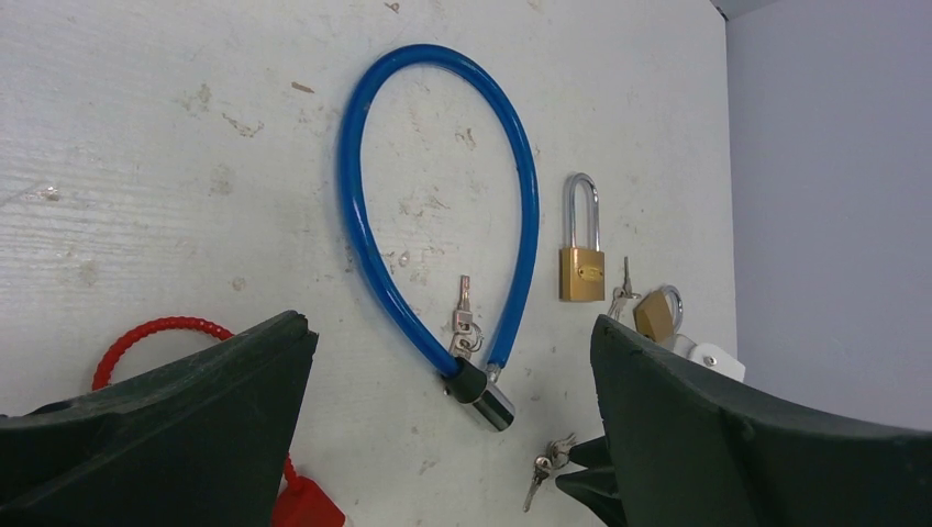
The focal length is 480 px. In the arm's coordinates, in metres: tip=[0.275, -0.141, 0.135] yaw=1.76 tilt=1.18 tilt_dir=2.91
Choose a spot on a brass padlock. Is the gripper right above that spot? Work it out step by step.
Brass padlock: at (580, 258)
Spot straight below the gripper: (276, 322)
Gap right in the image ≈ 0.255 m
Gap up in the image ≈ 0.058 m
Image right, in the arm's axes = (cos(yaw), sin(yaw)) = (cos(1.76), sin(1.76)) = (-0.188, 0.982)
Image up, in the arm's axes = (-sin(yaw), cos(yaw)) = (-0.982, -0.188)
Move = gap right × image right + gap up × image up = 0.255 × (-0.188, 0.982) + 0.058 × (-0.982, -0.188) = (-0.105, 0.240) m
New position = tip + move = (0.275, -0.141) + (-0.105, 0.240) = (0.170, 0.099) m
Length of the move = √((-0.105)² + 0.240²) = 0.262 m
Lined up (within 0.02 m)? 0.262 ≥ 0.02, so no
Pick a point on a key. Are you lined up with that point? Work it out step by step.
Key: at (542, 463)
Spot straight below the gripper: (276, 322)
Gap right in the image ≈ 0.222 m
Gap up in the image ≈ -0.111 m
Image right, in the arm's axes = (cos(yaw), sin(yaw)) = (cos(1.76), sin(1.76)) = (-0.188, 0.982)
Image up, in the arm's axes = (-sin(yaw), cos(yaw)) = (-0.982, -0.188)
Move = gap right × image right + gap up × image up = 0.222 × (-0.188, 0.982) + (-0.111) × (-0.982, -0.188) = (0.067, 0.239) m
New position = tip + move = (0.275, -0.141) + (0.067, 0.239) = (0.342, 0.098) m
Length of the move = √(0.067² + 0.239²) = 0.248 m
Lined up (within 0.02 m)? 0.248 ≥ 0.02, so no
